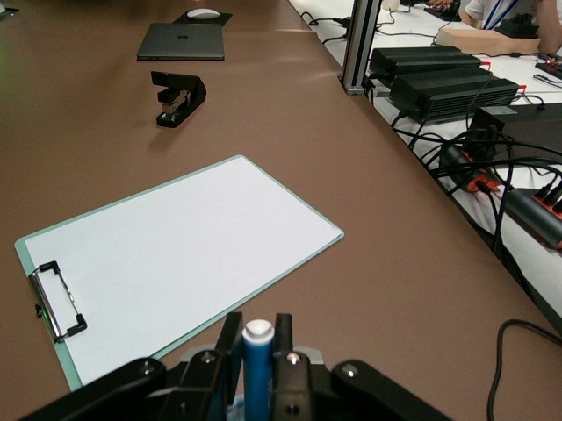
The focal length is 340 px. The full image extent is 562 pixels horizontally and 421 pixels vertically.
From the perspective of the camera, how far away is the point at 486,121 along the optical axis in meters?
0.552

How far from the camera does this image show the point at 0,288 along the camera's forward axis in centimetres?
33.2

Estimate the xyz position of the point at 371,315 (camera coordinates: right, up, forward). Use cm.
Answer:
(8.8, -10.2, 33.6)

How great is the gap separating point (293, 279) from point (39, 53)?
0.889 metres

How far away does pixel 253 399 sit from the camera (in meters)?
0.155

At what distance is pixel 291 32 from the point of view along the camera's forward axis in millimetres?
1095

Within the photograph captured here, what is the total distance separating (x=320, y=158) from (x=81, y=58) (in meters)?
0.679

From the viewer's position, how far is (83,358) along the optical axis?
0.283 meters

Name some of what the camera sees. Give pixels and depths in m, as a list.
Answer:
- blue marker (256, 368): 0.150 m

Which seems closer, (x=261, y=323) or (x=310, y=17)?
(x=261, y=323)

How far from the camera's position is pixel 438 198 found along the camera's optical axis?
485 millimetres

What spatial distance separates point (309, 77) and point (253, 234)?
542 mm

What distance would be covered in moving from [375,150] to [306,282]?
1.017 ft

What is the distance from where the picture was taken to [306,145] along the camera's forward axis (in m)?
0.573

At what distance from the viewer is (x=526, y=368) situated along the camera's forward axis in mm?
303

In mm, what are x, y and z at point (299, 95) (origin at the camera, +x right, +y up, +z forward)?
(36, 250, 725)

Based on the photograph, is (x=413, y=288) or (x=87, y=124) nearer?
(x=413, y=288)

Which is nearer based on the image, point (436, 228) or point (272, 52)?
point (436, 228)
